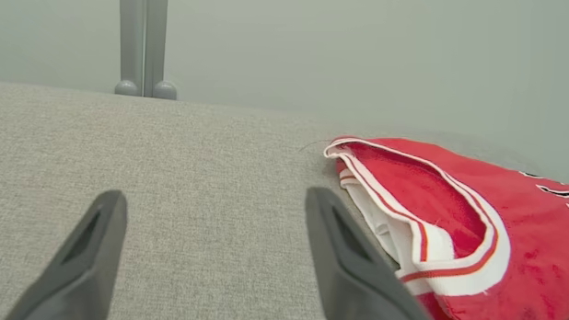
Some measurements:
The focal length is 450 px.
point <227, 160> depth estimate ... 0.33 metres
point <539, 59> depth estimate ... 0.83 metres
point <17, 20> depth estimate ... 0.63 metres
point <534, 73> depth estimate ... 0.84 metres
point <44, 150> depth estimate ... 0.29 metres
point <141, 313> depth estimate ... 0.20 metres
